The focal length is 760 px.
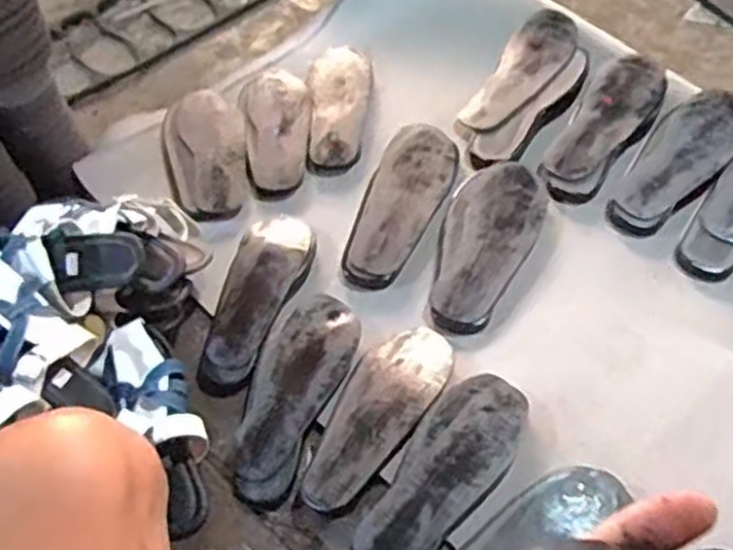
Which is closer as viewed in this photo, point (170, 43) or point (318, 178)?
point (318, 178)

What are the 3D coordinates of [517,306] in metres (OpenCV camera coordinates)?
(0.179, 0.037, 0.896)

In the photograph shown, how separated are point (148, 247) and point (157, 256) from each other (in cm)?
1.7

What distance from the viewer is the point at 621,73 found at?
1079 mm

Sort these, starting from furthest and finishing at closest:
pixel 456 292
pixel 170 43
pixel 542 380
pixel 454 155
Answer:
pixel 170 43, pixel 454 155, pixel 456 292, pixel 542 380

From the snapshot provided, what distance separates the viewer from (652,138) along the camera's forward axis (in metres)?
1.011

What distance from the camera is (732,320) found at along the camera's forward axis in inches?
34.56

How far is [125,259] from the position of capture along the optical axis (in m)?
0.844

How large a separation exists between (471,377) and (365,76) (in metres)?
0.516

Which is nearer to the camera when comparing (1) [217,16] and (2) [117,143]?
(2) [117,143]

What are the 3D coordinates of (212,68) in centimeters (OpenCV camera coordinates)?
(-24.7, -33.1, 121.3)

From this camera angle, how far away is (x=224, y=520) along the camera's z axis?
2.568 ft

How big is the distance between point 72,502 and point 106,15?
3.684ft

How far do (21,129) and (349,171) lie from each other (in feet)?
1.425

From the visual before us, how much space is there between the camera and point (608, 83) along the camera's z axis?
107.4cm

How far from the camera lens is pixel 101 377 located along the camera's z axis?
84.4 centimetres

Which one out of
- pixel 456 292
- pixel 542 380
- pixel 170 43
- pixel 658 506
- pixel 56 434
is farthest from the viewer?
pixel 170 43

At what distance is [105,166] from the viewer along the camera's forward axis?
1.066 meters

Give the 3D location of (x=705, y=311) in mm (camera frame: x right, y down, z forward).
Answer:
(397, 43, 889)

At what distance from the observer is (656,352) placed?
0.856 meters

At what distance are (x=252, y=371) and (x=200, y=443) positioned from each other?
99 millimetres

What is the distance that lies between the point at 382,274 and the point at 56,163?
1.567 ft

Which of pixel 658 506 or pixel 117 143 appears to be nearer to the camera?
pixel 658 506
